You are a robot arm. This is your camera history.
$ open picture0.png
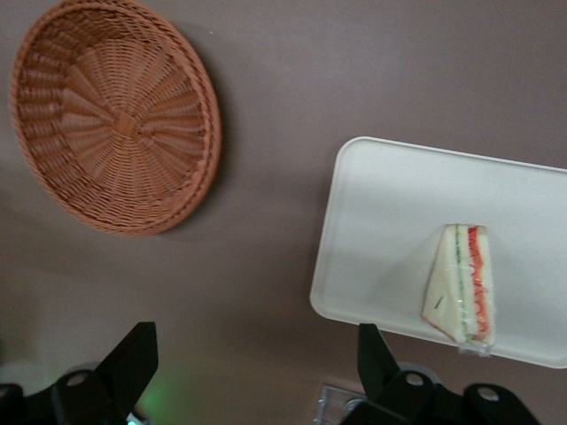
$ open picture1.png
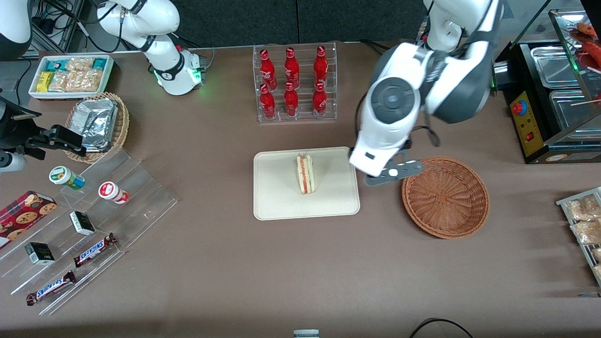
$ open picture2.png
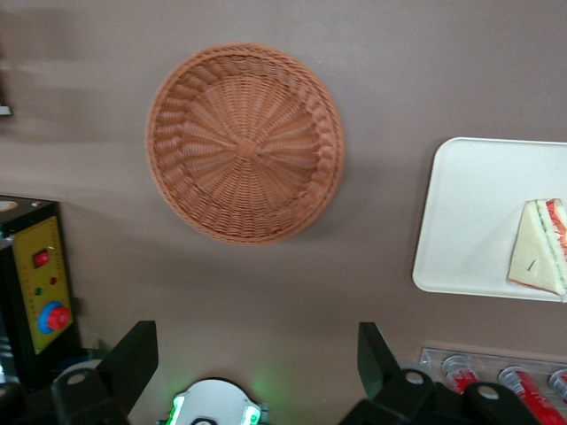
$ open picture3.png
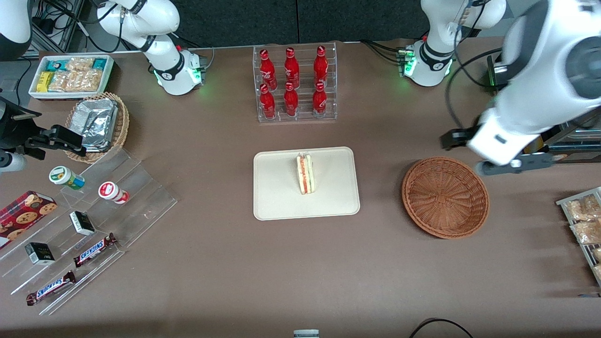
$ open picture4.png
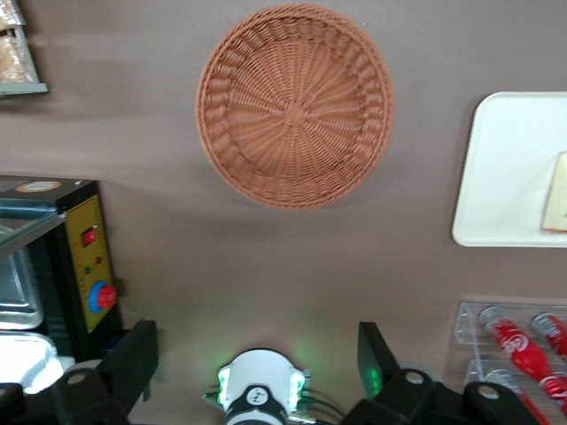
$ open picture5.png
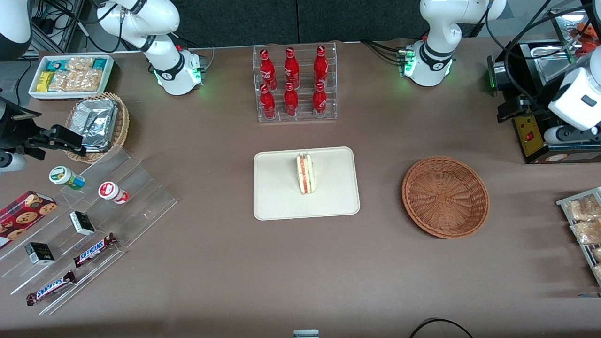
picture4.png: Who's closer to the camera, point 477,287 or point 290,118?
Of point 477,287 and point 290,118, the lower depth value goes to point 290,118.
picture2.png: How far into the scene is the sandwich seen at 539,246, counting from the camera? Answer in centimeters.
The sandwich seen at 539,246 is at a depth of 50.8 cm.
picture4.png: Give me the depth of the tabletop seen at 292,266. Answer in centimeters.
Looking through the camera, the tabletop seen at 292,266 is about 66.5 cm away.
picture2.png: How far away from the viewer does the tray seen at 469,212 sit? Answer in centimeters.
The image puts the tray seen at 469,212 at a depth of 55.0 cm.
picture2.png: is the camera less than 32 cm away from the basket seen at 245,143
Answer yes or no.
No
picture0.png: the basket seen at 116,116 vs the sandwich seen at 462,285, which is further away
Checking the basket seen at 116,116 against the sandwich seen at 462,285, the farther from the camera turns out to be the basket.
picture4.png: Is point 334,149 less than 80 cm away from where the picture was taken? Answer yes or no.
Yes
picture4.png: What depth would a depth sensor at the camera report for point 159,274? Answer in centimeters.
In camera coordinates, point 159,274 has a depth of 68.3 cm.
